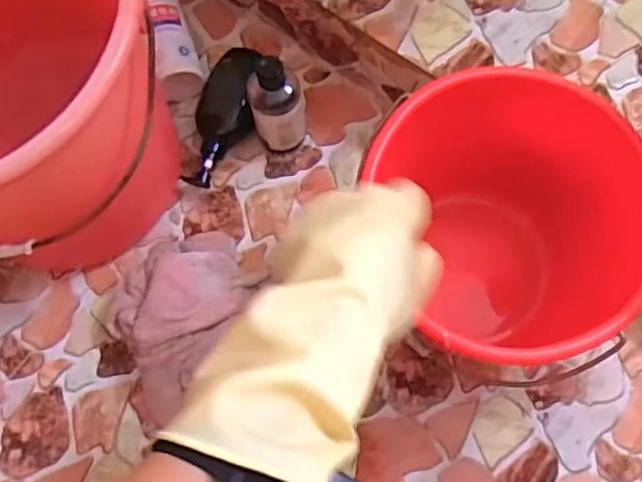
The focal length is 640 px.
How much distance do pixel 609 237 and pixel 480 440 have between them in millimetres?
264

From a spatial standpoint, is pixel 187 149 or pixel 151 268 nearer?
pixel 151 268

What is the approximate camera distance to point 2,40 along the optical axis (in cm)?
76.8

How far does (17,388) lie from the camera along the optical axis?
0.721 metres

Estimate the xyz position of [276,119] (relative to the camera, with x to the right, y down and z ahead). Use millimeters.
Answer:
(-52, -141, 742)

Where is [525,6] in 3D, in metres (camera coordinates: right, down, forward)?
(0.230, -0.264, 0.708)

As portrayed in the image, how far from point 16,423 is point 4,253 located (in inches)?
8.47

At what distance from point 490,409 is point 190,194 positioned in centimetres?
43.6

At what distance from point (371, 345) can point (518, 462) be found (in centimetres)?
42.0

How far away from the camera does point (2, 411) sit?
0.711 metres

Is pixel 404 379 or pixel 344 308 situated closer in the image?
pixel 344 308

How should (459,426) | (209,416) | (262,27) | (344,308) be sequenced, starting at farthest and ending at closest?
(262,27) > (459,426) > (344,308) > (209,416)

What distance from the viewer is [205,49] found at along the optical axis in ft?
2.860

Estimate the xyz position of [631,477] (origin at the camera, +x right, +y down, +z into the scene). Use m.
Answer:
(0.331, 0.253, 0.665)

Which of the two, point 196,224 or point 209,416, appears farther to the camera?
point 196,224

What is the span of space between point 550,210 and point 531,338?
6.81 inches

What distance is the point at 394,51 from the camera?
0.706m

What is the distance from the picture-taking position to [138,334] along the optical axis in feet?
2.196

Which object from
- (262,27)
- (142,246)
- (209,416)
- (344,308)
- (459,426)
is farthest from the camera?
(262,27)

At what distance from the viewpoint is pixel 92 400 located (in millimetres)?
710

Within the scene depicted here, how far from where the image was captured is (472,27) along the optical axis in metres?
0.704

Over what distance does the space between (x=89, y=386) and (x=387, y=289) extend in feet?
1.554

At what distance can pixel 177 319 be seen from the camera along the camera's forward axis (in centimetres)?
66.9
